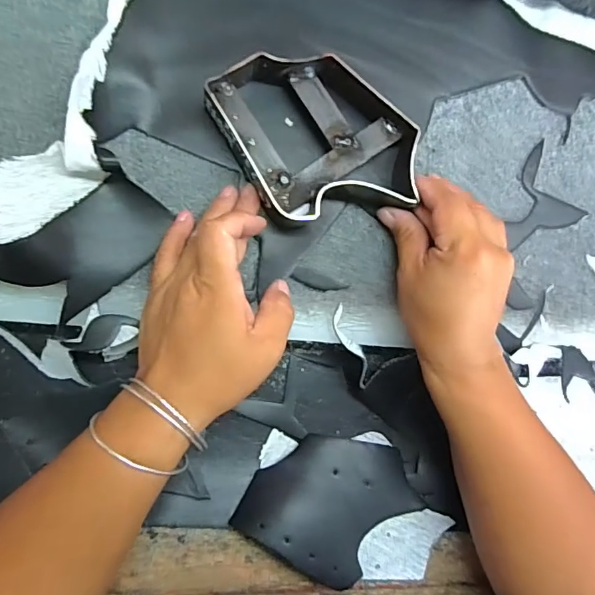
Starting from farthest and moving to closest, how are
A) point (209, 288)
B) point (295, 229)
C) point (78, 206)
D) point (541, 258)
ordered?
point (541, 258)
point (295, 229)
point (78, 206)
point (209, 288)

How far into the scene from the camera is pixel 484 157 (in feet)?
1.226

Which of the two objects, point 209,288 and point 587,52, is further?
point 587,52

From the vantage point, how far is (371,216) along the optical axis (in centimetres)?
35.6

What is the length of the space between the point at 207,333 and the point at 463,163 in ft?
0.794

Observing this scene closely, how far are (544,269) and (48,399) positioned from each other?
0.393m

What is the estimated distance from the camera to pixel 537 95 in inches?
15.02

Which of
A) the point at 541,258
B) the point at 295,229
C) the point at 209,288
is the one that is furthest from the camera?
the point at 541,258

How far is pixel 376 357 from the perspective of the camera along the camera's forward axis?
389 millimetres

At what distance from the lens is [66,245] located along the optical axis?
29.8cm

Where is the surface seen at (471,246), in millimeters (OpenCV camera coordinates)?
(107, -32, 291)

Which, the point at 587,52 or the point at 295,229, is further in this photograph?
the point at 587,52

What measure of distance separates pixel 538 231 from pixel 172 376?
0.991 feet

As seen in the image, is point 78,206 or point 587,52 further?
point 587,52

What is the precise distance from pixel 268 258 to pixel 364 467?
0.179 metres

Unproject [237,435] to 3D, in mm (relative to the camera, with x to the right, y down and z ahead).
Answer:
(-47, 107, 367)

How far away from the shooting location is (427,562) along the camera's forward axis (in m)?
0.363

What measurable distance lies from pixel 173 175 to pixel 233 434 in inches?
7.84

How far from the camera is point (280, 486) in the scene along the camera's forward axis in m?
0.359

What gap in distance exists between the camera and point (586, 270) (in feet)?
1.266

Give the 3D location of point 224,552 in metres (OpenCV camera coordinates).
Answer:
(-0.055, 0.190, 0.351)

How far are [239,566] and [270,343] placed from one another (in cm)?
18.5

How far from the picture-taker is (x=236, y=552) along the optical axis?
13.90 inches
